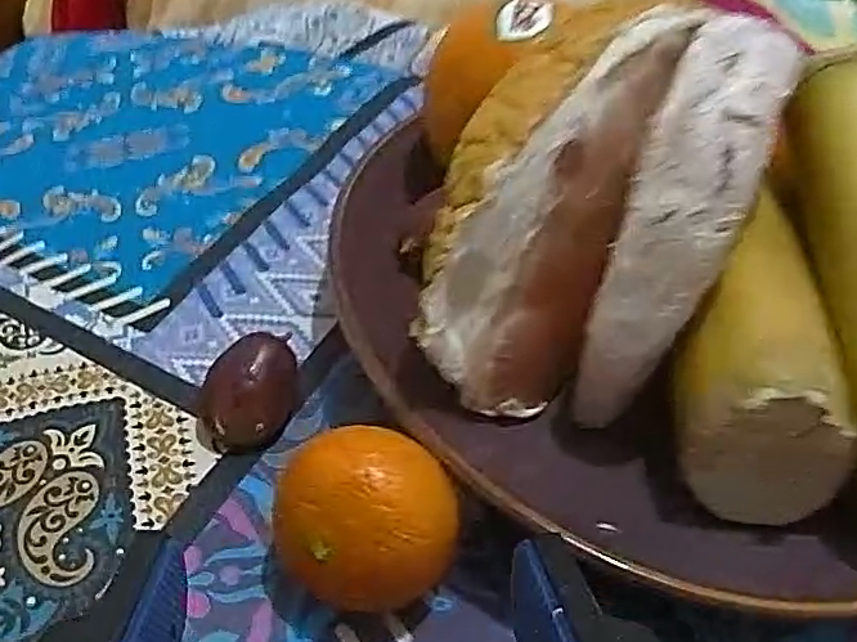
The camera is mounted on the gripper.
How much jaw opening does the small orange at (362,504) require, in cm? 3.2 cm
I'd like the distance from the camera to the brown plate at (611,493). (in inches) 5.7 in
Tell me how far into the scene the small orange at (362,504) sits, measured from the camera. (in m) 0.127 m
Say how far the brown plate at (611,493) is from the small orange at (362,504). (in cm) 5.2 cm
